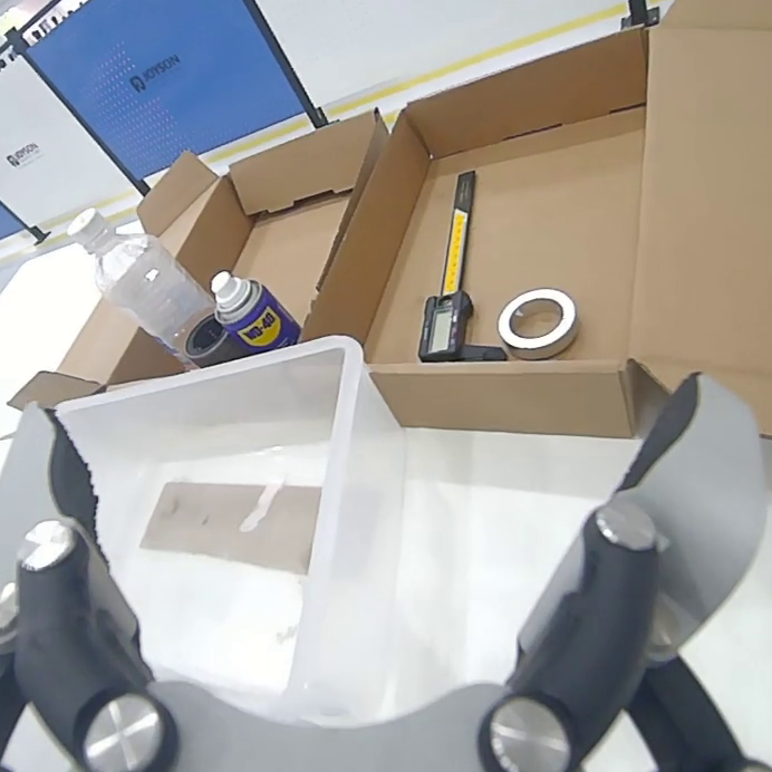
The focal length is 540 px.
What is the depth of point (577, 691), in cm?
6.5
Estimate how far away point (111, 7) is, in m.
2.550
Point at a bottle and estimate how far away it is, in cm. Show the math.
Pixel: (138, 273)
Edges: (72, 221), (197, 322)
Span in pixels = √((197 - 72)² + (322 - 221)²) = 161 px
Physical span ≈ 12.7 cm
Depth = focal length × physical span / span in pixels = 540 × 12.7 / 161 = 42.6 cm
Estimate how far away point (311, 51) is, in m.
2.470
